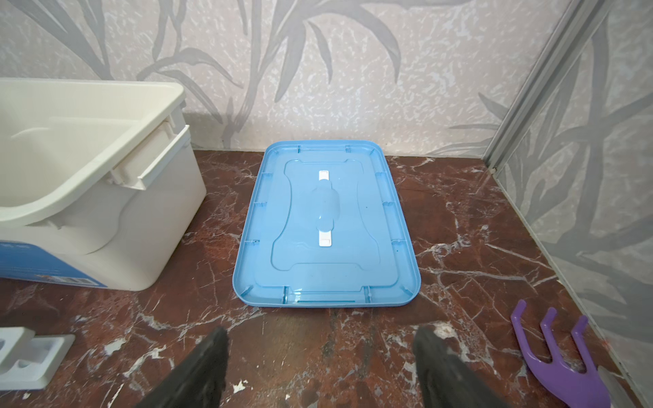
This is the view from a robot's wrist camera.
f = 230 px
Counting pixel columns from the left edge, does the purple rake seen at (558, 360) sit in a higher-numbered column than the blue lid seen at (328, 226)?
=> yes
Counting items across the picture from one side, which side, right or left, should you count from for the purple rake seen at (558, 360) to be counted before the blue lid seen at (328, 226)?
=> right
